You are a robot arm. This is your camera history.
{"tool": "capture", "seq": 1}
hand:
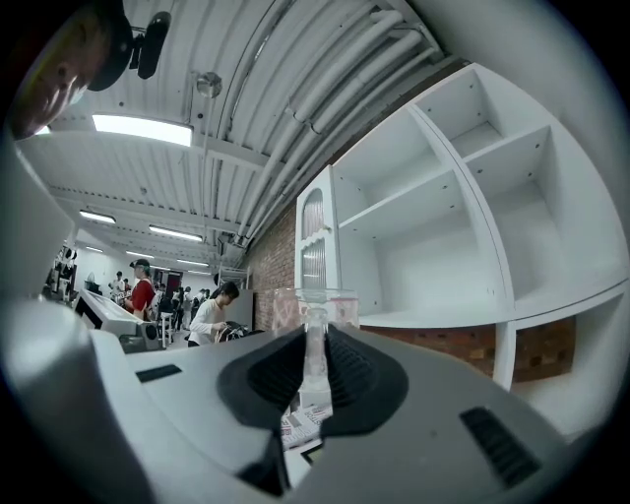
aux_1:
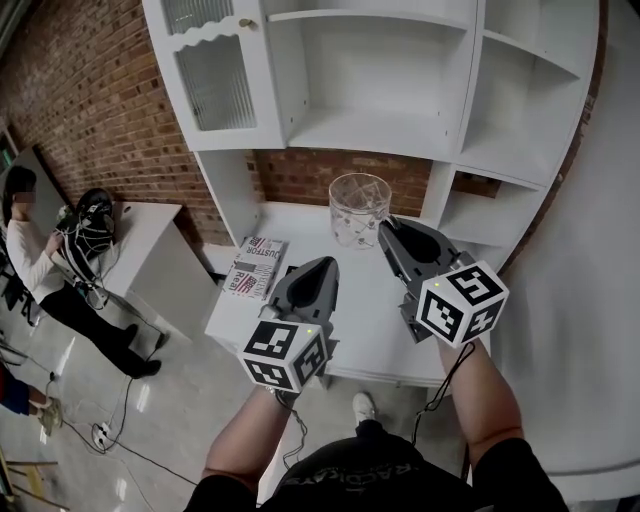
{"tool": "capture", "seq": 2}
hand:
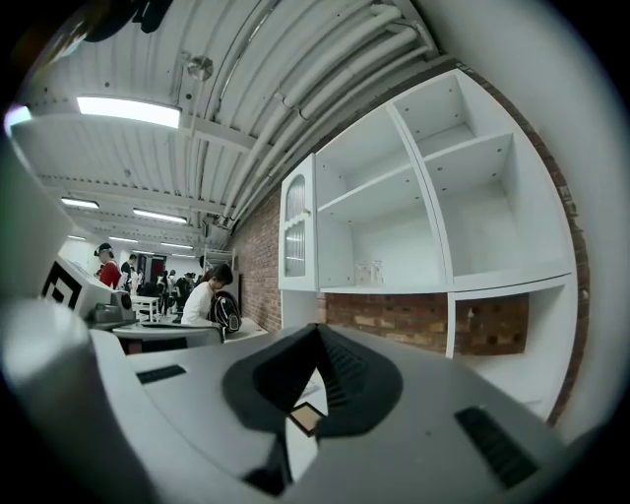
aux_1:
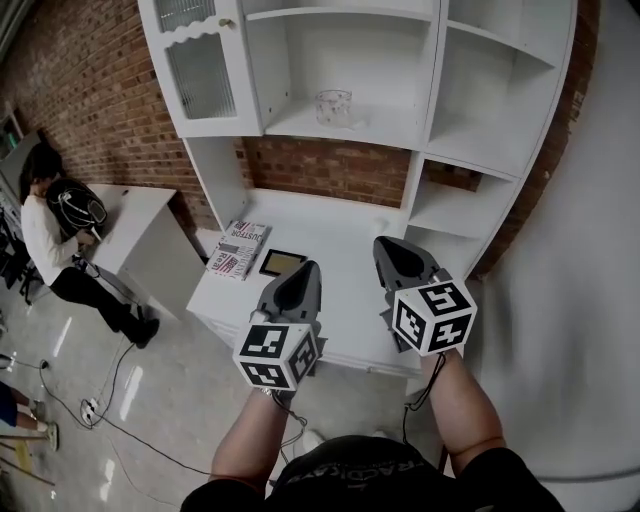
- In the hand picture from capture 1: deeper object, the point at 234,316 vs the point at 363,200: The point at 234,316
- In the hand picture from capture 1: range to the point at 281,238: 188cm
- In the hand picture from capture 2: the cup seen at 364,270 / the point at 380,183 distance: 40cm
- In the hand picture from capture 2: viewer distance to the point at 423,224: 50cm
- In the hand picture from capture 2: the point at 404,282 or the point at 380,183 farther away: The point at 404,282
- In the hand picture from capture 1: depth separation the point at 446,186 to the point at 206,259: 310cm
